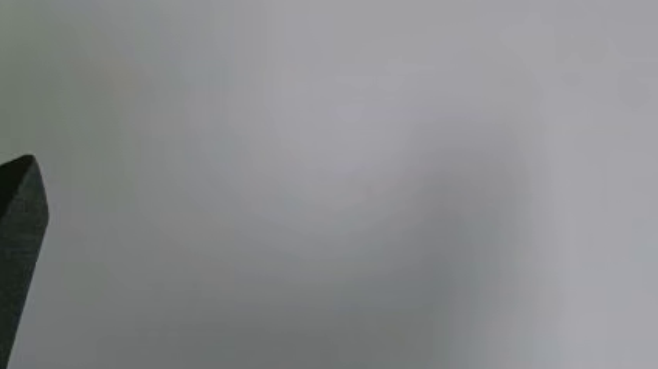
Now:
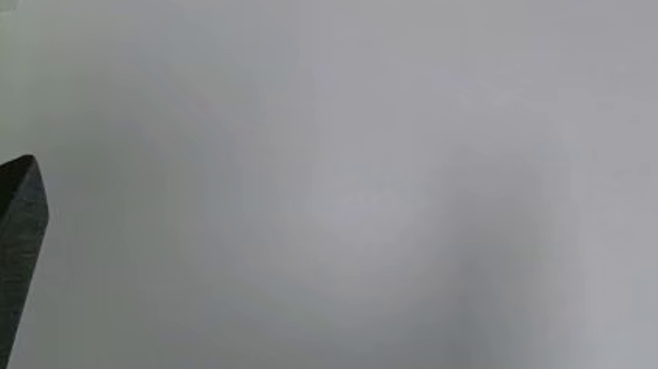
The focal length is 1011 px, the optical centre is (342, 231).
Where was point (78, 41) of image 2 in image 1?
[59, 19]
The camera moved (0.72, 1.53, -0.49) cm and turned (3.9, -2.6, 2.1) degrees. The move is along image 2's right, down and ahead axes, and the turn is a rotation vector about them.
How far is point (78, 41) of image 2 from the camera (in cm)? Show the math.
Match in image 1: (59, 19)
Lens distortion: small
Corrected for the turn = (59, 19) rotated by (-3.9, 2.6, -2.1) degrees = (105, 101)
Disparity in y = 101 - 41 = 60 px
Pixels from centre = 101 - 231 = -130 px
Depth = (focal length * move down - pixels from centre * move ahead) / disparity = (1011 * 1.53 - (-130) * (-0.49)) / 60 = (1546.83 - 63.7) / 60 = 1483.13 / 60 = 24.7 cm
